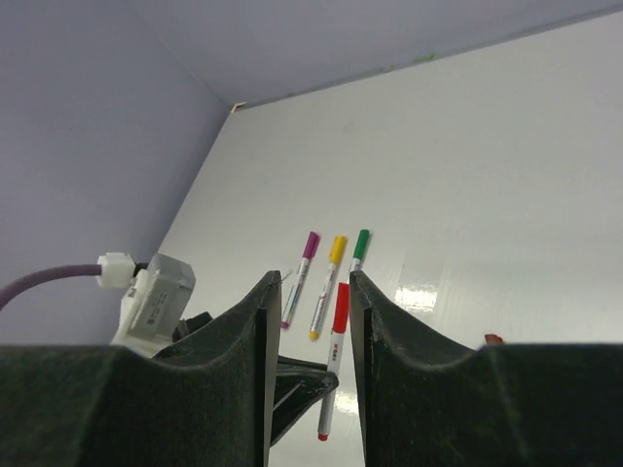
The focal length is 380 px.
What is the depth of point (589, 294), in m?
0.335
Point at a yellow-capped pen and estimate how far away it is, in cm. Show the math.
Pixel: (338, 247)
Edges: (312, 338), (341, 236)
Span in pixels = sqrt((341 - 312)^2 + (338 - 236)^2) = 106 px
Physical span ≈ 13.8 cm
Depth = focal length * physical span / span in pixels = 380 * 13.8 / 106 = 49.5 cm
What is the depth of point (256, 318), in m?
0.096
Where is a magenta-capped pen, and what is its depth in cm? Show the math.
Pixel: (314, 238)
Edges: (283, 328), (315, 233)
Span in pixels = sqrt((315 - 283)^2 + (328 - 233)^2) = 100 px
Physical span ≈ 13.8 cm
Depth = focal length * physical span / span in pixels = 380 * 13.8 / 100 = 52.4 cm
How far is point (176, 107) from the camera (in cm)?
83.4
